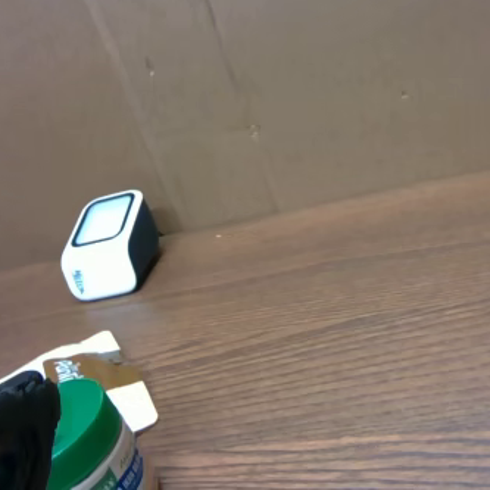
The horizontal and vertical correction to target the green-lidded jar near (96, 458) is 4.4 inches left and 5.9 inches down.
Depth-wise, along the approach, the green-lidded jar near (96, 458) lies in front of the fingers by 4.2 inches.
